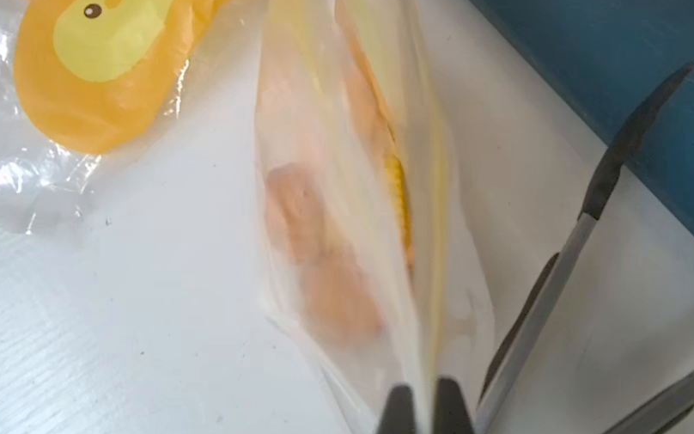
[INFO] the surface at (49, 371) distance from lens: 25.8 cm.
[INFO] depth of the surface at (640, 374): 25.3 cm.
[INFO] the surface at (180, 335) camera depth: 26.1 cm.
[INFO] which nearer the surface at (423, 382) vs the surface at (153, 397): The surface at (423, 382).
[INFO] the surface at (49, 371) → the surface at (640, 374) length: 24.2 cm.
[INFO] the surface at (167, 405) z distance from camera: 25.4 cm.
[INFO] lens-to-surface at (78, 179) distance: 27.9 cm.
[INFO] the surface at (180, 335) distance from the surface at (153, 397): 2.2 cm.
